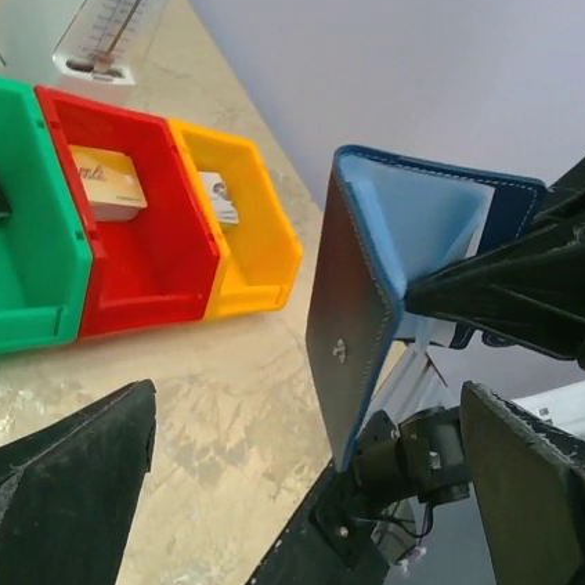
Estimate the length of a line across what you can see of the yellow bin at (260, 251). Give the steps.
Real size ≈ 18.4 cm
Opposite edges: (225, 133), (258, 311)
Size in pixels = √((258 - 225)² + (311 - 133)²) = 181 px
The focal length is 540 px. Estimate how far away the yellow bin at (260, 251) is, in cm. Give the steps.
Distance = focal length × real size / size in pixels = 540 × 18.4 / 181 = 54.9 cm
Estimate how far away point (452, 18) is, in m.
0.661
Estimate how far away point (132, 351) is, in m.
0.444
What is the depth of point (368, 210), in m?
0.190
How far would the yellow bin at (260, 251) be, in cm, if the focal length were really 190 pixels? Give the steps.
Distance = focal length × real size / size in pixels = 190 × 18.4 / 181 = 19.3 cm
